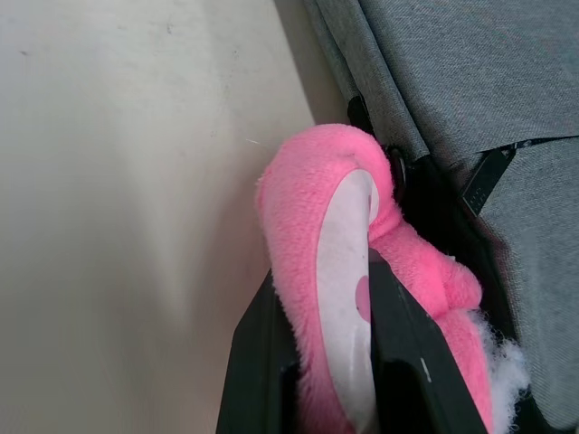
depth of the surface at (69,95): 10 cm.
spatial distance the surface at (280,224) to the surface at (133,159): 6 cm.
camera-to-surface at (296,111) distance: 13 cm.
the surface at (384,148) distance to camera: 11 cm.
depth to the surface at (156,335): 9 cm.
